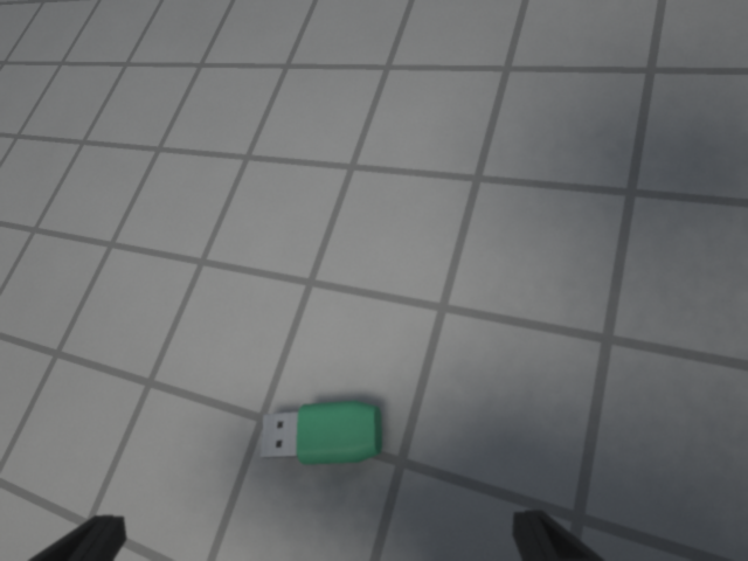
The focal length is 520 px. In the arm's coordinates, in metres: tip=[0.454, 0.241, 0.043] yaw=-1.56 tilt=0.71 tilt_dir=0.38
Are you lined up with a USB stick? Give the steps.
USB stick: at (324, 433)
Going straight down, the gripper lands at: (372, 521)
Error right in the image ≈ -0.011 m
Error up in the image ≈ 0.022 m
Image right, in the arm's axes = (cos(yaw), sin(yaw)) = (cos(-1.56), sin(-1.56)) = (0.011, -1.000)
Image up, in the arm's axes = (-sin(yaw), cos(yaw)) = (1.000, 0.011)
Move = error right × image right + error up × image up = -0.011 × (0.011, -1.000) + 0.022 × (1.000, 0.011) = (0.022, 0.011) m
New position = tip + move = (0.454, 0.241) + (0.022, 0.011) = (0.476, 0.252) m
Length of the move = √(0.022² + 0.011²) = 0.025 m
Lined up (within 0.02 m)? 0.025 ≥ 0.02, so no
